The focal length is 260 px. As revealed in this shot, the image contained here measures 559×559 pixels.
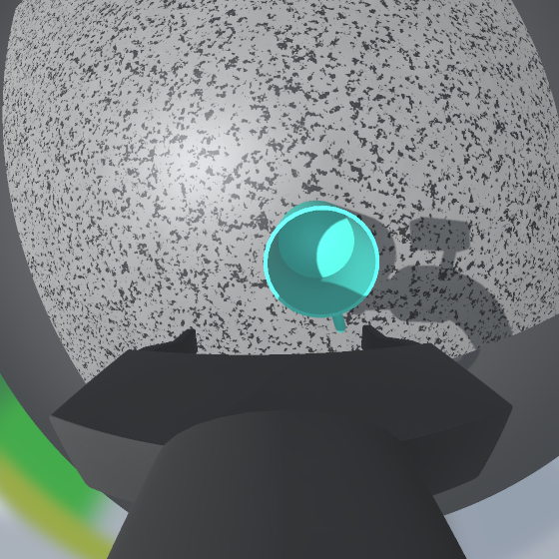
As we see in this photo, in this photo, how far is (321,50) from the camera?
20.5 centimetres

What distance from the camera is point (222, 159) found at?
258 mm

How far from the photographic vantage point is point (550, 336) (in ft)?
3.668

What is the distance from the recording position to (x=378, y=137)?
0.235 meters

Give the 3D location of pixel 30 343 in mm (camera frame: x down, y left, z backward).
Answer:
(596, 2306, -1580)

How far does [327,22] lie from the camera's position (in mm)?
190

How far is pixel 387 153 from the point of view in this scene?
24.0 centimetres

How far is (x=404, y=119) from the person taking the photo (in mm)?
224

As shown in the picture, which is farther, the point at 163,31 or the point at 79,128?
the point at 79,128

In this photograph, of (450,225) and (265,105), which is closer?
(265,105)

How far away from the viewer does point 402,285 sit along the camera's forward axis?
0.288m

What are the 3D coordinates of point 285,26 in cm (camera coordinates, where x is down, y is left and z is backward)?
(-28.6, -0.7, -19.6)

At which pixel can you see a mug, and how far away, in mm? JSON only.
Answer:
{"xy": [320, 261], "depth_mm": 283}

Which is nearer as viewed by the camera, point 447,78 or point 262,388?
point 262,388

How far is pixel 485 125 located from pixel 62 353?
8.266 feet

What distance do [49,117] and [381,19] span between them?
0.492 m

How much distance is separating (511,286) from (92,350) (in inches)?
27.31

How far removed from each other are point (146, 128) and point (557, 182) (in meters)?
0.578
